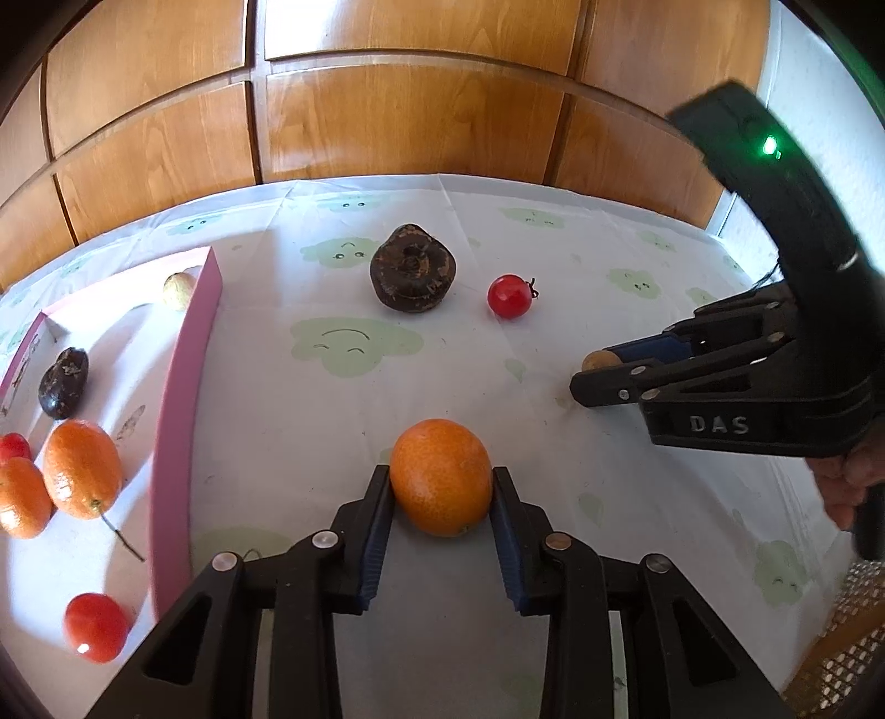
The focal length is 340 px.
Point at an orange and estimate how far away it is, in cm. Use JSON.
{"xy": [441, 468], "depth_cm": 9.9}
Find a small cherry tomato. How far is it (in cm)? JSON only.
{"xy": [511, 295], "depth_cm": 18.3}
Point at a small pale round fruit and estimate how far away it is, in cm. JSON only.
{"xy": [180, 285], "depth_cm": 15.2}
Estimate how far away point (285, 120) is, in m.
0.276
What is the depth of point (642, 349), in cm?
15.3
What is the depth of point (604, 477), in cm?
13.5
